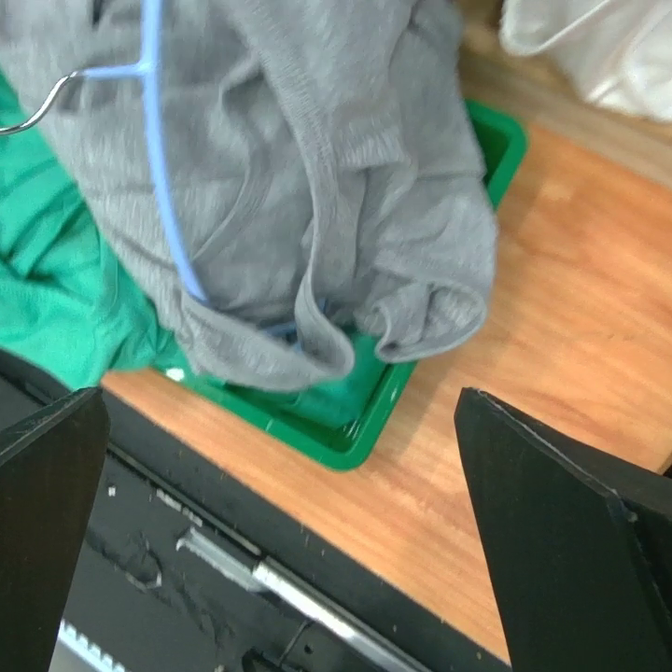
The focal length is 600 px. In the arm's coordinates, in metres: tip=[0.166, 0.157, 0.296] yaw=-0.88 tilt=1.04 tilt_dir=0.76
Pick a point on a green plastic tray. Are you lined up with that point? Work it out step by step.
Green plastic tray: at (337, 449)
Going straight down, the gripper lands at: (330, 418)
Gap right in the image: about 0.005 m
Gap up in the image: about -0.019 m
Image right, in the arm's axes = (cos(yaw), sin(yaw)) = (cos(-0.88), sin(-0.88)) = (0.637, -0.771)
Image up, in the arm's axes = (-sin(yaw), cos(yaw)) = (0.771, 0.637)
Move = gap right * image right + gap up * image up = 0.005 * (0.637, -0.771) + (-0.019) * (0.771, 0.637) = (-0.011, -0.016) m
New position = tip + move = (0.166, 0.157) + (-0.011, -0.016) = (0.155, 0.141) m
Distance to move = sqrt((-0.011)^2 + (-0.016)^2) = 0.019 m
Lined up (within 0.02 m)? 0.019 < 0.02, so yes
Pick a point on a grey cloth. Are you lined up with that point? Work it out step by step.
Grey cloth: at (324, 152)
Going straight down, the gripper lands at: (330, 418)
Gap right in the image: about 0.005 m
Gap up in the image: about 0.133 m
Image right, in the arm's axes = (cos(yaw), sin(yaw)) = (cos(-0.88), sin(-0.88)) = (0.637, -0.771)
Image up, in the arm's axes = (-sin(yaw), cos(yaw)) = (0.771, 0.637)
Move = gap right * image right + gap up * image up = 0.005 * (0.637, -0.771) + 0.133 * (0.771, 0.637) = (0.106, 0.081) m
New position = tip + move = (0.166, 0.157) + (0.106, 0.081) = (0.272, 0.238) m
Distance to move = sqrt(0.106^2 + 0.081^2) = 0.133 m
Lined up (within 0.02 m)? 0.133 >= 0.02, so no
